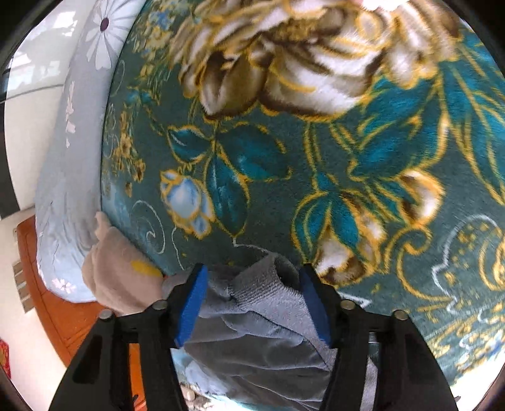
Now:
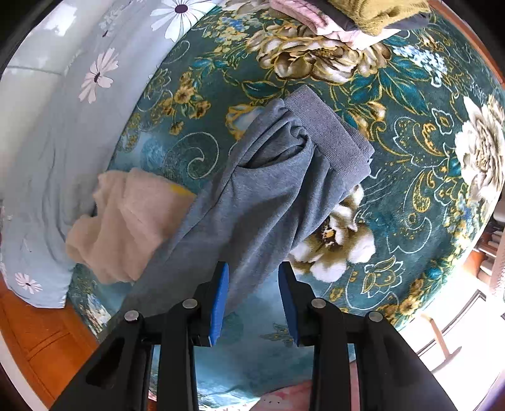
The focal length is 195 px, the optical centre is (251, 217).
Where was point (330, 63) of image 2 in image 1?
[308, 56]
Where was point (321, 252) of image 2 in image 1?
hidden
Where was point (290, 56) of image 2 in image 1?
[225, 58]
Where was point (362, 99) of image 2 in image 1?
[390, 164]
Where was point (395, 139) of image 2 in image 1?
[435, 271]
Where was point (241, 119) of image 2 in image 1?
[173, 195]
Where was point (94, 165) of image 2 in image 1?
[90, 204]
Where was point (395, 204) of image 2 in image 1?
hidden
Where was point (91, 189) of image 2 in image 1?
[93, 225]
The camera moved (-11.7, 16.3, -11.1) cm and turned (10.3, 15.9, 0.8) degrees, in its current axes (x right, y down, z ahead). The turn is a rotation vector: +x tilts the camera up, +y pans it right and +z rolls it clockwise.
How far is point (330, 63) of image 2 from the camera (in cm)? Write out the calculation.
Match in image 1: (308, 56)
Lens distortion: too large to triangulate
Depth ≈ 21.5 cm
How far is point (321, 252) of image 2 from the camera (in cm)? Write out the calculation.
Match in image 1: hidden, so can't triangulate
Depth ≈ 27.2 cm
